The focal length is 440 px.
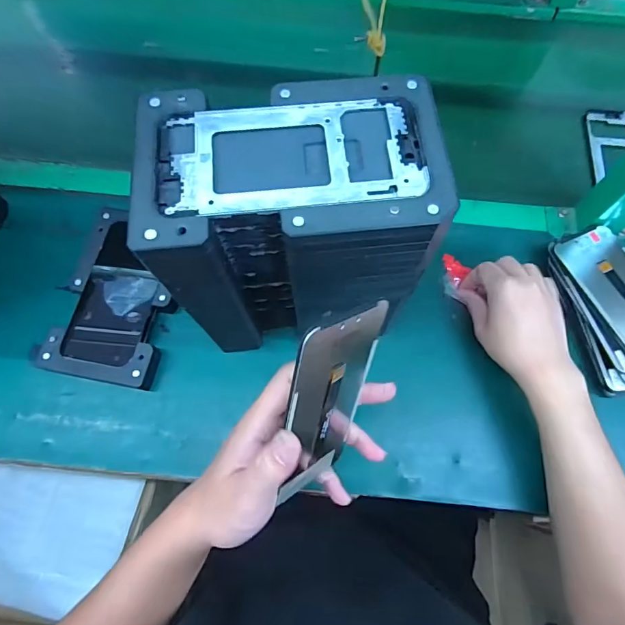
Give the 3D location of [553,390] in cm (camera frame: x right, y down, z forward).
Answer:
(21.8, 7.0, 38.9)

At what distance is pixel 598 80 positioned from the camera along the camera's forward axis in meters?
0.717

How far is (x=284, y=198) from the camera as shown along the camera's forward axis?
0.832 feet

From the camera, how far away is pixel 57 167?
0.565 m

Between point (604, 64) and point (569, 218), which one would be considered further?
point (604, 64)

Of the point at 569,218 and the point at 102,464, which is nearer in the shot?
the point at 102,464

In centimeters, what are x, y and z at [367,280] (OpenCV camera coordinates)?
(3.9, -2.3, 30.6)

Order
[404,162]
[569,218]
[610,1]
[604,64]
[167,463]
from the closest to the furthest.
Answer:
[404,162]
[167,463]
[569,218]
[610,1]
[604,64]

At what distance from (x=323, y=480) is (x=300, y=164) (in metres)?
0.237

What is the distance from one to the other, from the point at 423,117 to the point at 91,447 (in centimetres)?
42.7

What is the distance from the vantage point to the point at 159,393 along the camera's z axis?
1.518 feet

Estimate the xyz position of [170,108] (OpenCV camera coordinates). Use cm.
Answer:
(-8.9, -12.8, 27.0)

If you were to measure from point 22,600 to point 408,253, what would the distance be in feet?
2.539

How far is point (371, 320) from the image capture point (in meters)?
0.266

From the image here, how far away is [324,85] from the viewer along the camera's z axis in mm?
277

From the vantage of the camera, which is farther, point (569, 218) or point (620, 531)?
point (569, 218)

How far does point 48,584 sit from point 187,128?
0.727 meters

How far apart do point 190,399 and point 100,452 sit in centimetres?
9.6

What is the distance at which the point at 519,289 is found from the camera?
41.2 centimetres

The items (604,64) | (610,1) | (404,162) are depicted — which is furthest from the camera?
(604,64)

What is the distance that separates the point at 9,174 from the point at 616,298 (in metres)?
0.703

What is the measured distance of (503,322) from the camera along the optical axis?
41.5 cm

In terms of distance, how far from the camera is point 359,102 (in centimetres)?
27.4
